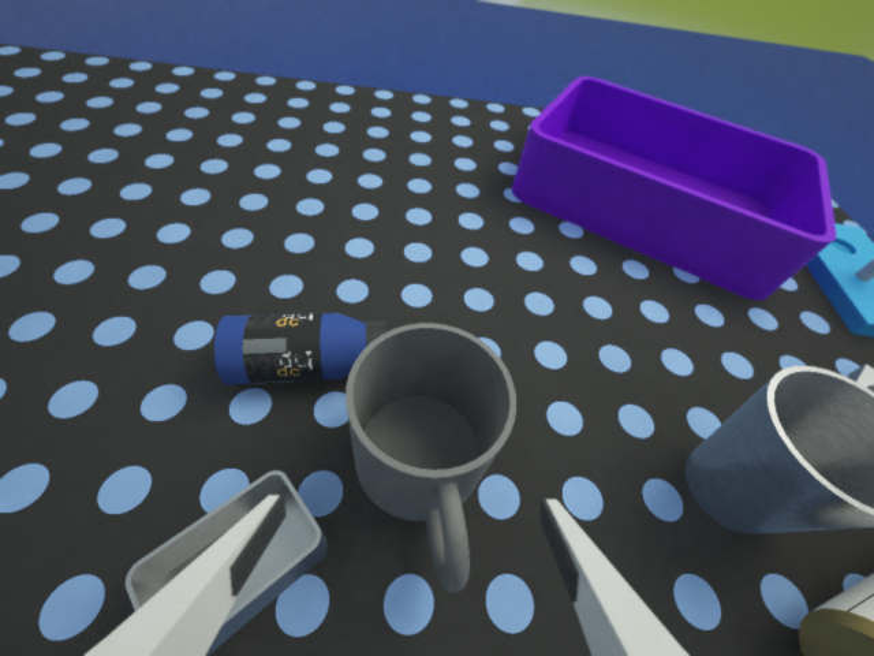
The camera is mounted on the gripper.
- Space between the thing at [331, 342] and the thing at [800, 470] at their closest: 20 cm
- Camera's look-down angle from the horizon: 52°
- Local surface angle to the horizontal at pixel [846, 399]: 82°
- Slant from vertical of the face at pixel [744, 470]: 8°
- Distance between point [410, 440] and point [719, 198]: 45 cm
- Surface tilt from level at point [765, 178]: 90°
